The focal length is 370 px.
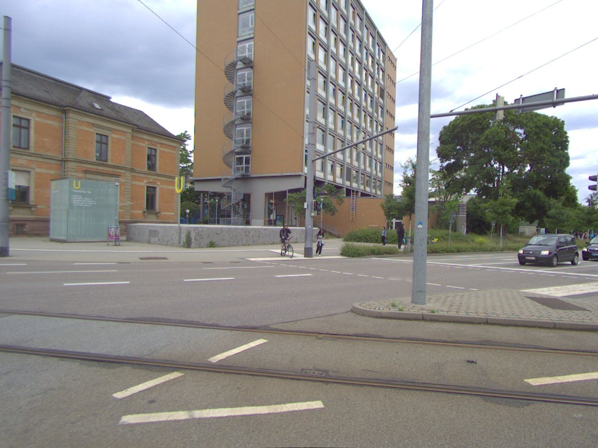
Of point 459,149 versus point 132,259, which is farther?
point 459,149

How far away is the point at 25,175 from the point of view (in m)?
30.7

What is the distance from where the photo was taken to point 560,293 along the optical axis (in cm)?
867

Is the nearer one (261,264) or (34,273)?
(34,273)

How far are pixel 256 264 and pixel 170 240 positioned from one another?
38.4 feet

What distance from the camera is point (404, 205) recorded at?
25.1 metres

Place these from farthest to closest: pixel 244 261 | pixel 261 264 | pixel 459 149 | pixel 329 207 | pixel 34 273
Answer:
pixel 459 149 > pixel 329 207 > pixel 244 261 > pixel 261 264 > pixel 34 273

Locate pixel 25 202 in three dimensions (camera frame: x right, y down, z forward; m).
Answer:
(-22.21, -1.67, 30.55)

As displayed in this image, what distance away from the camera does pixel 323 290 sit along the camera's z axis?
8.83 meters

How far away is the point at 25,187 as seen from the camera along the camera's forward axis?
31.0 meters

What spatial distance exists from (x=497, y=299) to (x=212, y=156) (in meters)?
48.7

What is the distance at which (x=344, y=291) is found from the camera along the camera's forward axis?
28.4 ft

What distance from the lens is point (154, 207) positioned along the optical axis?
41.4 metres

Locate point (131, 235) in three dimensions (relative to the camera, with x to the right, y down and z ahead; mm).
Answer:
(-12498, 781, 27815)

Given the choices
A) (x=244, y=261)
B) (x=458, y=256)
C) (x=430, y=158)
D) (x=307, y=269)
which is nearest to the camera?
(x=307, y=269)

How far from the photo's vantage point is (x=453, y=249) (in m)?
26.9

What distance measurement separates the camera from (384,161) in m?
78.0

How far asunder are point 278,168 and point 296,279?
37078 mm

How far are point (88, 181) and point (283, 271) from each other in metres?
19.9

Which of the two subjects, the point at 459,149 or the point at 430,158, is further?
the point at 459,149

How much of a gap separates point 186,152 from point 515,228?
217ft

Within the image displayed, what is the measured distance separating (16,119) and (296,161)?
2704cm

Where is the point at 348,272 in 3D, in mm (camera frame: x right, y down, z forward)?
(1718, 1624, 12727)
